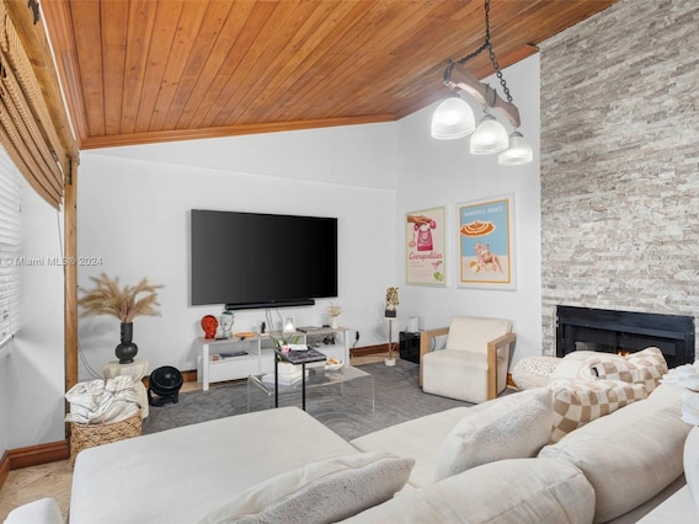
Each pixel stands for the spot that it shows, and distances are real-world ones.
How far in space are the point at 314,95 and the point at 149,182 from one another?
1.90 meters

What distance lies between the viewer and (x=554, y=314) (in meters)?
3.74

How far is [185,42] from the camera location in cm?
235

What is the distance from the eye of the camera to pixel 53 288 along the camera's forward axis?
261 cm

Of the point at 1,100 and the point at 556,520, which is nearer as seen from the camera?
the point at 556,520

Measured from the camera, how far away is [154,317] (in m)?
4.11

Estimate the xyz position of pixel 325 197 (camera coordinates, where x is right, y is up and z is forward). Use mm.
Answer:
(-312, 830, 5208)

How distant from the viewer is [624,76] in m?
3.26

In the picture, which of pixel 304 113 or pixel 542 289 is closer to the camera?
pixel 542 289

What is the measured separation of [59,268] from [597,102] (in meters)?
4.28

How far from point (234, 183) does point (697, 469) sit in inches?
175

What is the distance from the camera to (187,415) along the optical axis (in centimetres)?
335

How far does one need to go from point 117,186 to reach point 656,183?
466 centimetres

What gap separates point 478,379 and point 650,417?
241 cm

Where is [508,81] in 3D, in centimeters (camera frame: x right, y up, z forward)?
(162, 184, 419)

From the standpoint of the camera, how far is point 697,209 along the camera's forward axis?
9.37 ft

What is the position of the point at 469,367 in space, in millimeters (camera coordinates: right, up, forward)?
(1064, -936, 3641)

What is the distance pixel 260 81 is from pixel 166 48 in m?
0.97

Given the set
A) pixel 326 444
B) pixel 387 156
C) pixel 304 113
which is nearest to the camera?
pixel 326 444

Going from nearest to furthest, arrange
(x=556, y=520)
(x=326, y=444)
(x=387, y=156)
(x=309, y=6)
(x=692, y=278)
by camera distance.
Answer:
(x=556, y=520)
(x=326, y=444)
(x=309, y=6)
(x=692, y=278)
(x=387, y=156)

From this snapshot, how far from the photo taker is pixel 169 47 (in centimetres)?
236

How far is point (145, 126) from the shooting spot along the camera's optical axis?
380cm

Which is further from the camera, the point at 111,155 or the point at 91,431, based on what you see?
the point at 111,155
